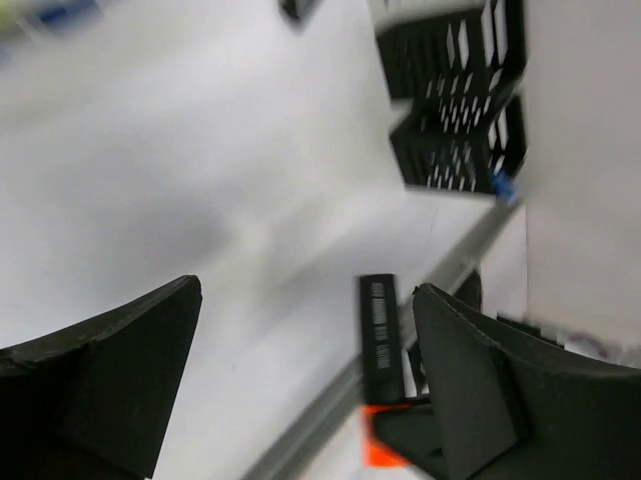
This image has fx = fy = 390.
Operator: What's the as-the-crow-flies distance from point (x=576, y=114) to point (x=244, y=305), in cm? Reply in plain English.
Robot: Somewhere around 57.4 centimetres.
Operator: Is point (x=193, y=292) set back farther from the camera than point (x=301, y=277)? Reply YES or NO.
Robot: NO
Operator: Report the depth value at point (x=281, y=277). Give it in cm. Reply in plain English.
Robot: Close to 35.2 centimetres.
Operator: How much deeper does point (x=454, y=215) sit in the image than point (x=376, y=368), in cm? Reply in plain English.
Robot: My estimate is 32.2 centimetres.
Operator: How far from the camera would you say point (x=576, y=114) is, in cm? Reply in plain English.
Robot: 58.7 centimetres, roughly.
